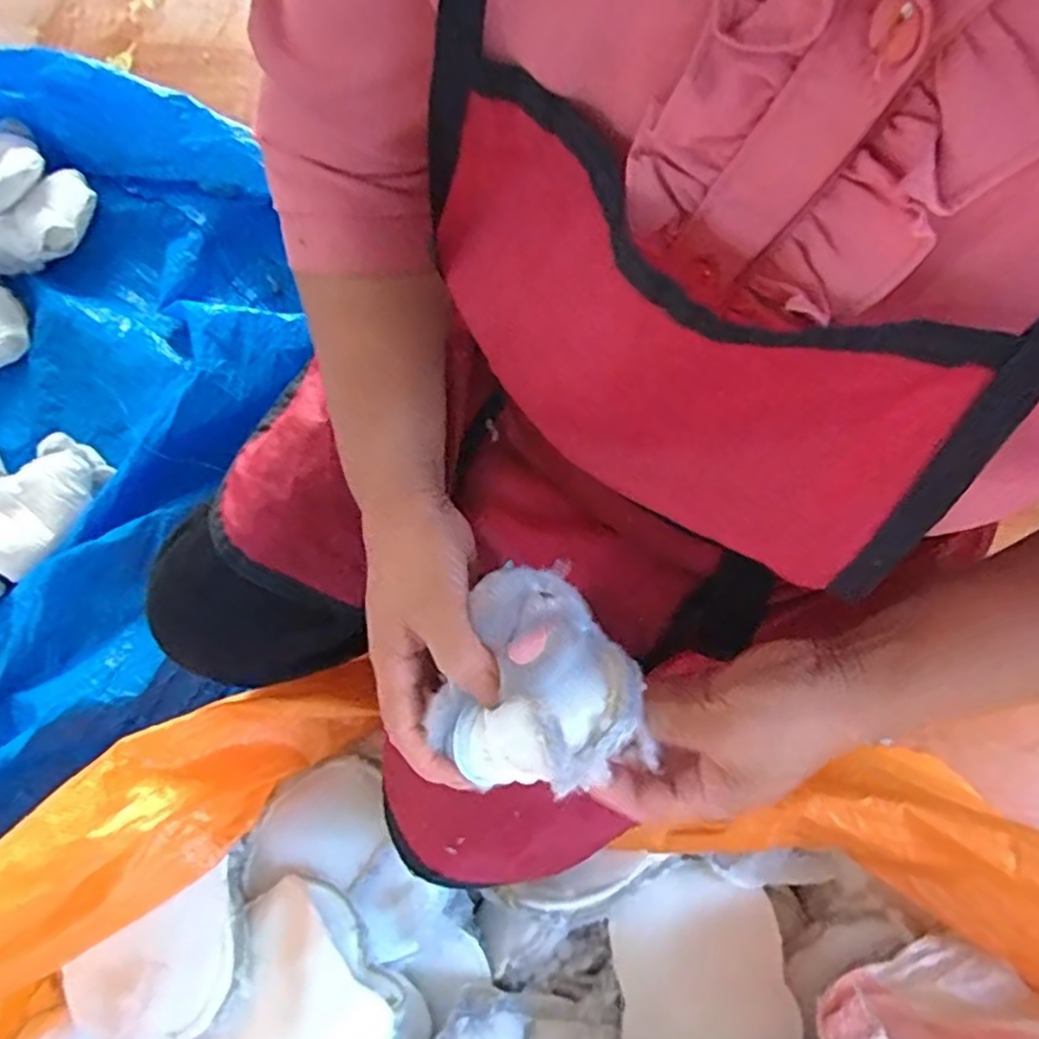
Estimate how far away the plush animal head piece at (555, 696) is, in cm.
32.6
